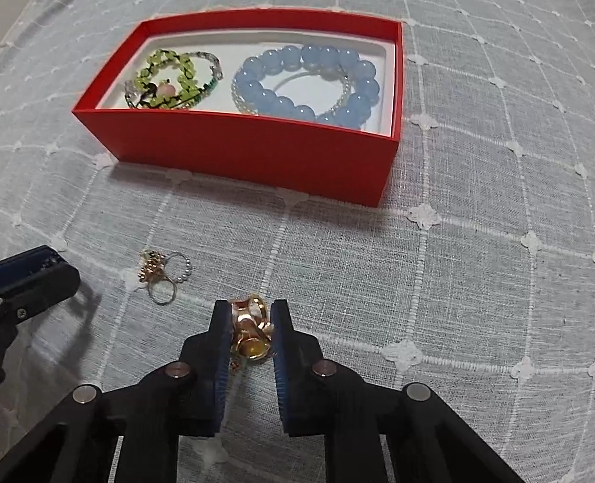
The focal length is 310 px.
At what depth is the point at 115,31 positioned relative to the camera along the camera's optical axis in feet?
0.879

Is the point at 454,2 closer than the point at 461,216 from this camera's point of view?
No

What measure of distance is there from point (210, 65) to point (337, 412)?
18.2 cm

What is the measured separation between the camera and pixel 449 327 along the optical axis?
128 millimetres

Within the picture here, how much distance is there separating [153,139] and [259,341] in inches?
4.68

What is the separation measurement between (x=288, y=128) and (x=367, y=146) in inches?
1.24

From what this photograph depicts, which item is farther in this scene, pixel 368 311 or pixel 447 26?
pixel 447 26

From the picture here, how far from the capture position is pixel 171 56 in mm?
158

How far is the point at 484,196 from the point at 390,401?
0.434ft

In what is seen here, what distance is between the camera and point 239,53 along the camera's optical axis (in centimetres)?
15.7

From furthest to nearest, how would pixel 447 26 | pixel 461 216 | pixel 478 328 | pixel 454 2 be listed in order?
pixel 454 2
pixel 447 26
pixel 461 216
pixel 478 328

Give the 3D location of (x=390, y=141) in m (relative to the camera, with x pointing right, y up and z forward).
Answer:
(0.035, 0.036, 0.106)

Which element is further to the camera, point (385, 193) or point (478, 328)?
point (385, 193)

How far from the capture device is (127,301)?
14.5 cm

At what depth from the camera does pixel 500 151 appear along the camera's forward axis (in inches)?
6.42

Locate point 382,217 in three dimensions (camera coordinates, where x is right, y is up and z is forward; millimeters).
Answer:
(44, 12, 154)

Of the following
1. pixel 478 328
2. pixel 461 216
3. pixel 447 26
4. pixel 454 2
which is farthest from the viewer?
pixel 454 2

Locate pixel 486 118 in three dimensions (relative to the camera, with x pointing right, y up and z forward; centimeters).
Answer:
(13.6, 8.3, 17.4)

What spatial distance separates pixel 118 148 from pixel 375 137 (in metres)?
0.157

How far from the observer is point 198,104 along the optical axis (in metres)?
0.150

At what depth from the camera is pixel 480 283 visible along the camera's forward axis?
13.4 cm

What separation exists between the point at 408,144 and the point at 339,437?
0.160m

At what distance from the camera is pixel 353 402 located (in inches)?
2.64
